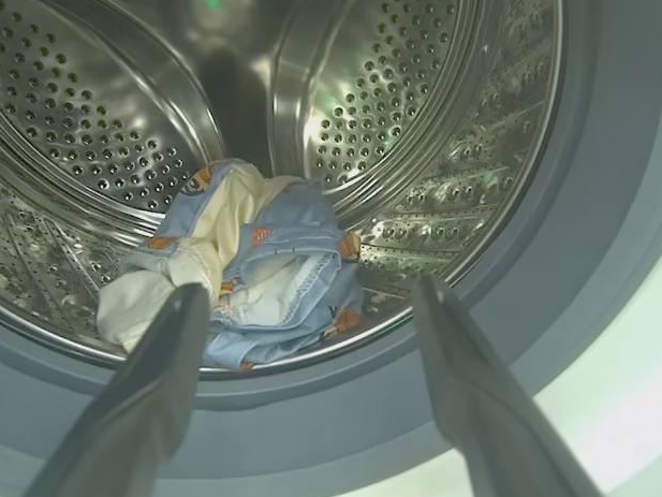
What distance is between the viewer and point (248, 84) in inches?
18.01

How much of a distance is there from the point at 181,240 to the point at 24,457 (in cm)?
14.4

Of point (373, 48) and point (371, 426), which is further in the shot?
point (373, 48)

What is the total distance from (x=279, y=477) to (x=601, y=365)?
157mm

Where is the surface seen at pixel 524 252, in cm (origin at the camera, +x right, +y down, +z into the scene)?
(8.6, 0.2, 23.7)

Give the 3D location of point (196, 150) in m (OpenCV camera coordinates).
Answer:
(-0.128, -0.093, 0.492)

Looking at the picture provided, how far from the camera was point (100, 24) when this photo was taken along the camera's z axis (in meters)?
0.422

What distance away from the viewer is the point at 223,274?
0.316 meters

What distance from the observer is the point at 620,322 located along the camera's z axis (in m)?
0.232

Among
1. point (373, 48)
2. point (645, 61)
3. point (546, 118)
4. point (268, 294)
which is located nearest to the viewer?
point (645, 61)

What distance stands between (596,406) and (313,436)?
0.456 feet

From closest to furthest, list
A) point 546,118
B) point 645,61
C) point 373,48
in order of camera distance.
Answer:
point 645,61 → point 546,118 → point 373,48

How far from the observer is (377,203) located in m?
0.541

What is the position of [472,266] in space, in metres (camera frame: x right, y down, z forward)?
(0.072, 0.009, 0.270)

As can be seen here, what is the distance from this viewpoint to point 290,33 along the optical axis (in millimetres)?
436

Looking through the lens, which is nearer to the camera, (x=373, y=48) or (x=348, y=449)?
(x=348, y=449)

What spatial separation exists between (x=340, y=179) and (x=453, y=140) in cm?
12.0

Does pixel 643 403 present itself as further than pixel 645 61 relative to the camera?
Yes

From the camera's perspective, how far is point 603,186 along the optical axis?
0.197 metres

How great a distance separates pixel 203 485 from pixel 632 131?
0.230m

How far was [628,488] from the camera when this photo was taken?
0.287m

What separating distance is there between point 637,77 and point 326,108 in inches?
13.78

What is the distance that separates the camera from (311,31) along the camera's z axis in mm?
439
